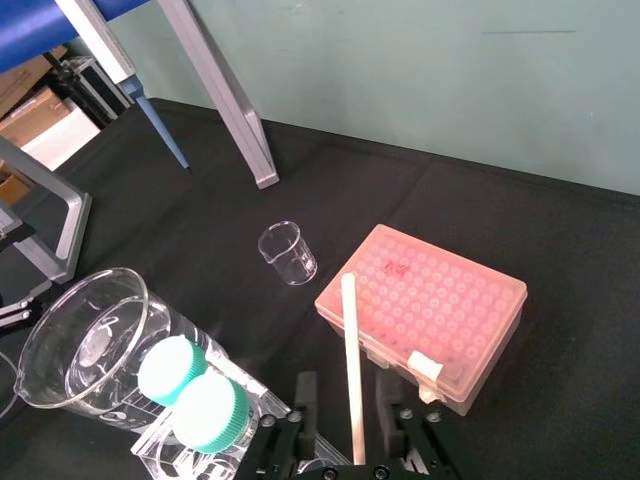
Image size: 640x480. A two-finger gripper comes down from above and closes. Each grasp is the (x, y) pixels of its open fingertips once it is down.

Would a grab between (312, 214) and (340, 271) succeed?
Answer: No

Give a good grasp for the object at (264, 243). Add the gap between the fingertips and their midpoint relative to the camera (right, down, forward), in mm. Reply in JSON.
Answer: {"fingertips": [[264, 277], [319, 240]], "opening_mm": 60, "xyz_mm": [-29, 11, 362]}

